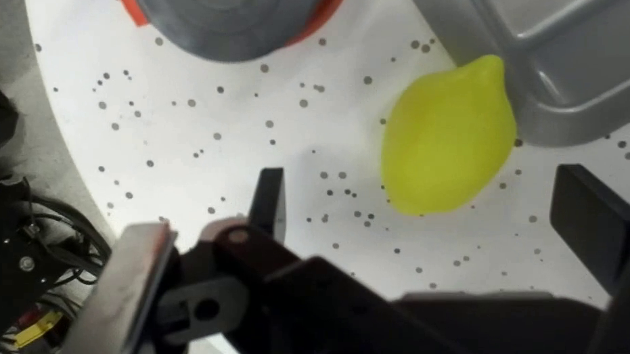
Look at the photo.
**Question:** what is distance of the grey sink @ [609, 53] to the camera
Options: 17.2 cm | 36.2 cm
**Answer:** 17.2 cm

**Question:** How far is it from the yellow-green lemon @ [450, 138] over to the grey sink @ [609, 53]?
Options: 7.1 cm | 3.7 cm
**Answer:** 7.1 cm

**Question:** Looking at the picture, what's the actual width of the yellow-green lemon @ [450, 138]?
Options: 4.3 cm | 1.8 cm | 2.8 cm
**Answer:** 4.3 cm

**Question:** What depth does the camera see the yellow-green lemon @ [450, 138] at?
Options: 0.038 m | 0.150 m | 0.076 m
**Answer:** 0.150 m

